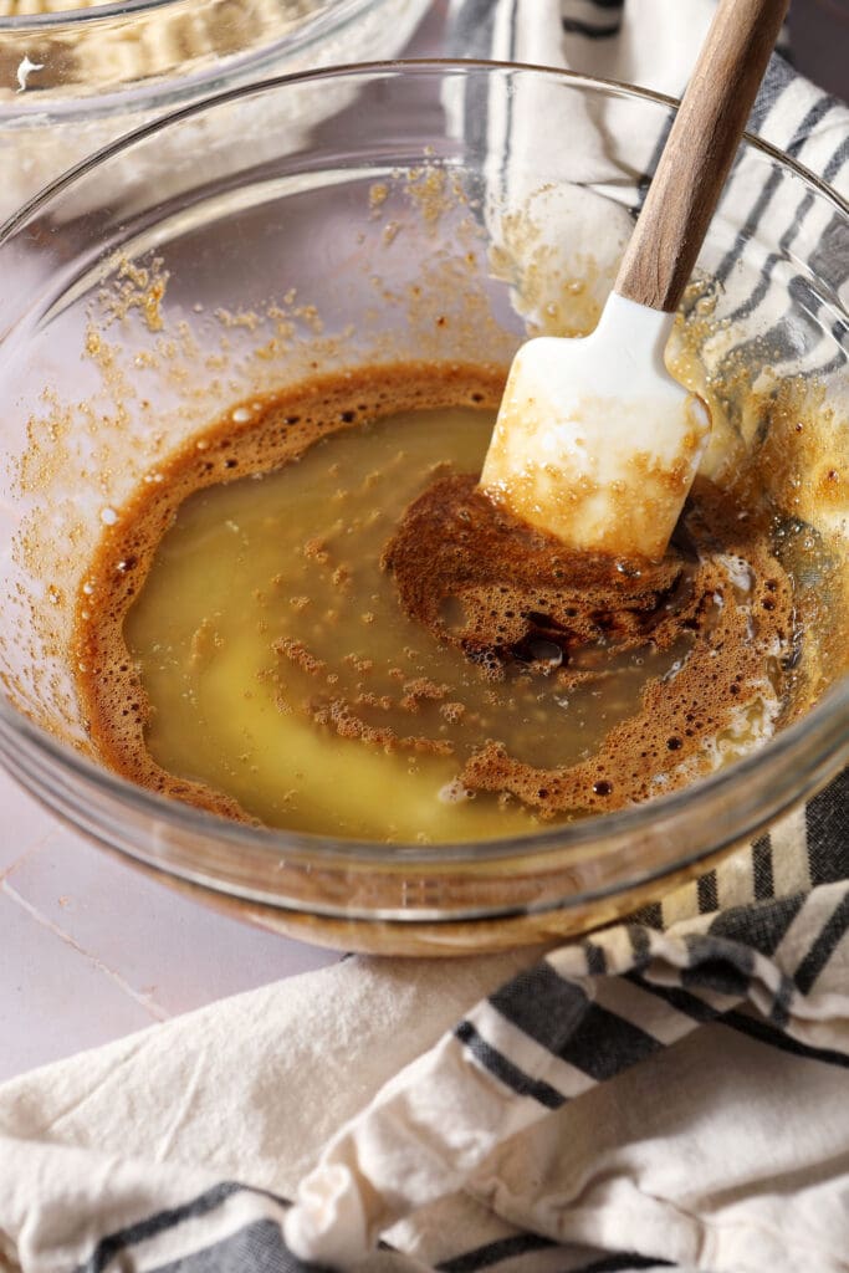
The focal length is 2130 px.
Relative to the camera, the white spatula blade sits at a depth of 0.495 meters.
Relative to the camera, the batter in bowl sits at a depth of 0.490 meters.
Relative to the camera, the spot at pixel (x=627, y=445) sits at a depth of 0.493 meters.
Relative to the camera, the spot at pixel (x=177, y=18) sits at a depth of 0.516 meters.
Relative to the camera, the spot at pixel (x=676, y=836) sits at a depth of 0.394 meters.
Relative to the camera, the spot at pixel (x=533, y=308) sits at a depth of 0.551 meters.
